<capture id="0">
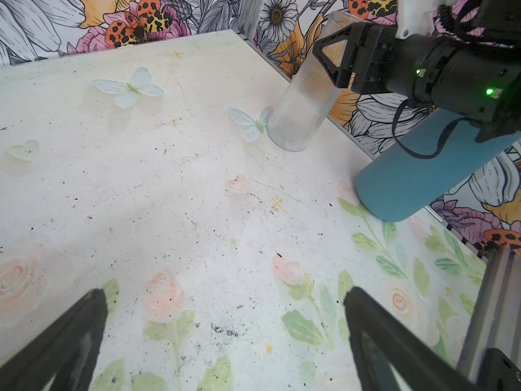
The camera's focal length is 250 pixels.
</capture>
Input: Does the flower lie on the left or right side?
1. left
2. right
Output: 1. left
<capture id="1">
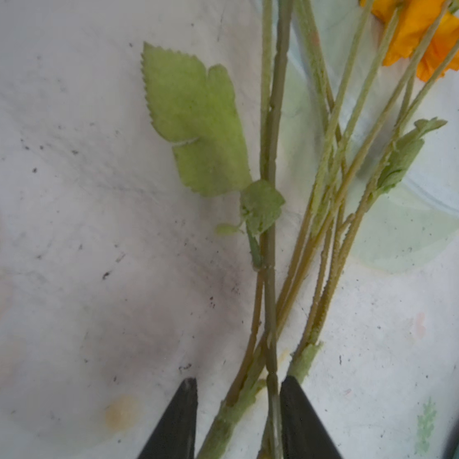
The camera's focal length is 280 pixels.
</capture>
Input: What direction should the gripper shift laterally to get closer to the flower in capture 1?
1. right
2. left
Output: 1. right
